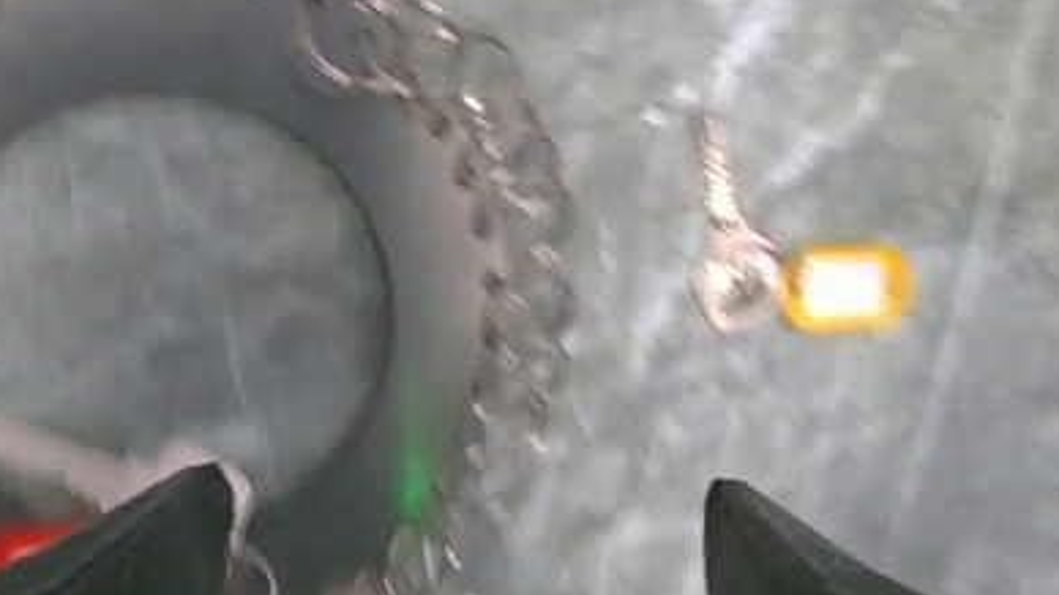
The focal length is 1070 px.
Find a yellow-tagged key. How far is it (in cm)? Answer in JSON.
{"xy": [839, 290], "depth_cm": 28.3}
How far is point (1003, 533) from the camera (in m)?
0.34
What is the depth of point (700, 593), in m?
0.28
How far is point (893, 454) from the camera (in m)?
0.31
